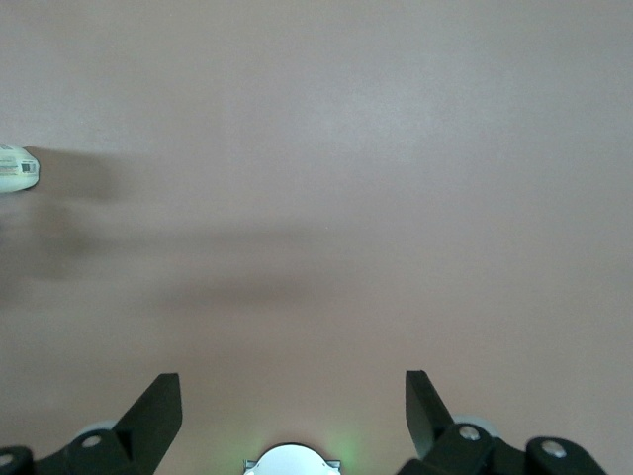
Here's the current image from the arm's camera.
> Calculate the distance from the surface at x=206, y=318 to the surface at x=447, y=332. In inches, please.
17.0
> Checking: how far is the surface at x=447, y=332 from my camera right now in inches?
26.9
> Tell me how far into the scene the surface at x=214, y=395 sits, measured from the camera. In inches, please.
28.1
